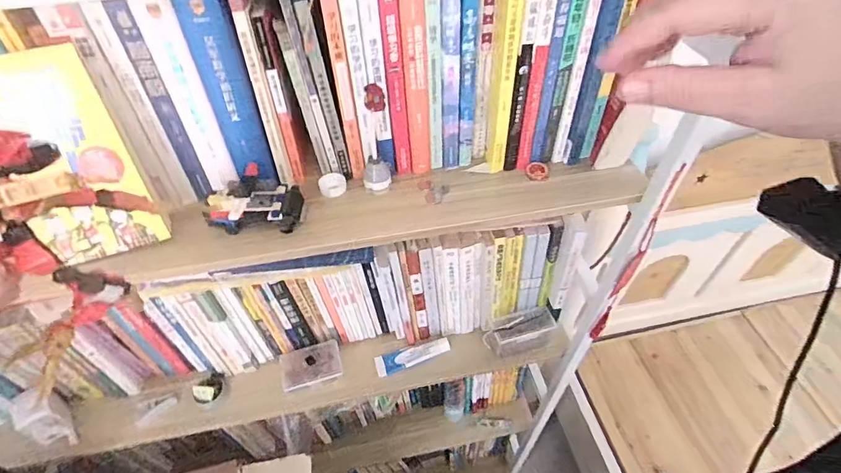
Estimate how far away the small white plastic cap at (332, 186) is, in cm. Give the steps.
Endpoints: (317, 184), (347, 184)
Actual size ≈ 3.3 cm
Size in pixels = 347 - 317 = 30 px
Focal length ≈ 450 px
Depth = focal length · actual size / size in pixels = 450 · 3.3 / 30 = 49.5 cm
